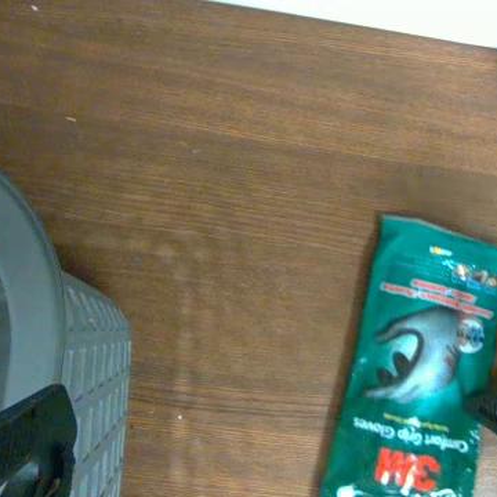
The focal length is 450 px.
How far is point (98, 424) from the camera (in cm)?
28.0
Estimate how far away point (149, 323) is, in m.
0.424
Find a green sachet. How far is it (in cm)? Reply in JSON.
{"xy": [405, 449], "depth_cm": 41.6}
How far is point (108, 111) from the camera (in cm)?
45.2
